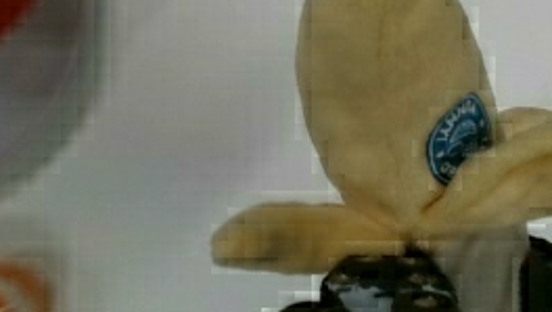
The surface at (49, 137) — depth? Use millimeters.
375
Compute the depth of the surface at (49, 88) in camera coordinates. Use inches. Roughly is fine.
15
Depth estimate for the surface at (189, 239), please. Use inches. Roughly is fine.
14
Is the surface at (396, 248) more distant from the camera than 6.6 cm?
yes
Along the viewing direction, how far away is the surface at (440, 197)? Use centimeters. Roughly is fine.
15
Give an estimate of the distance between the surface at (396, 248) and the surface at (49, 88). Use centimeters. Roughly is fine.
28
